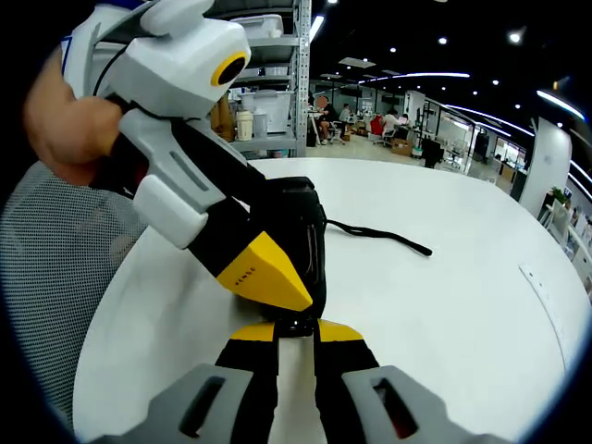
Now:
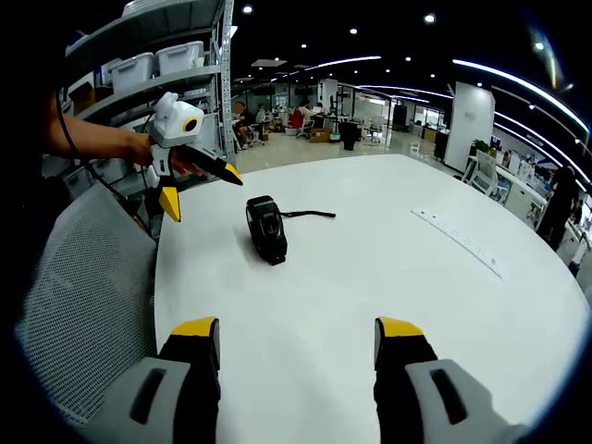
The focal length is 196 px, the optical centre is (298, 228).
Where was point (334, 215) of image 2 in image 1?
[428, 252]
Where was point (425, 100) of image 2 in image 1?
[507, 133]
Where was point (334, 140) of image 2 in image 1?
[415, 155]
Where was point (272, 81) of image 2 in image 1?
[359, 84]
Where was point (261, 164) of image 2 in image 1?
hidden
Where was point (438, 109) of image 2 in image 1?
[519, 146]
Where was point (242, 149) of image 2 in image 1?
[321, 144]
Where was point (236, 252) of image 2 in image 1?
hidden
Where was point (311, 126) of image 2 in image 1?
[392, 135]
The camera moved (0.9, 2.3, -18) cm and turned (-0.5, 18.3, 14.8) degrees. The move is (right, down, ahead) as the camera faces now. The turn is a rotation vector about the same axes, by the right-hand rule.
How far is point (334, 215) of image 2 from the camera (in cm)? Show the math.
Match in image 1: (428, 252)
Lens distortion: too large to triangulate
Estimated depth ≈ 40.7 cm
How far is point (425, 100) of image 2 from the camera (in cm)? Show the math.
Match in image 1: (507, 133)
Lens distortion: too large to triangulate
Estimated depth ≈ 422.5 cm
